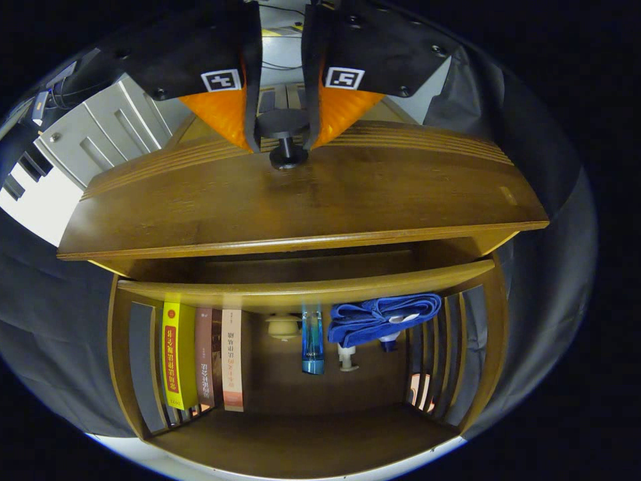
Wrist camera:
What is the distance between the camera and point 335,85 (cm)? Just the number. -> 6.2
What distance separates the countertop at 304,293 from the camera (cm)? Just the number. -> 21.5
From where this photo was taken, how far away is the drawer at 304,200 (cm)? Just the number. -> 12.7
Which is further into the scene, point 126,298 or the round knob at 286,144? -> point 126,298
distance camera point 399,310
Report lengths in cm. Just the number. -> 30.5
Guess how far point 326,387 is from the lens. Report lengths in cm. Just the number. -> 43.6
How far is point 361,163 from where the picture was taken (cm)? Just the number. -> 14.1
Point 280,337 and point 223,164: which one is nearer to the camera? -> point 223,164
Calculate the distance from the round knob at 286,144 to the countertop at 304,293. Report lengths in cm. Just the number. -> 16.0
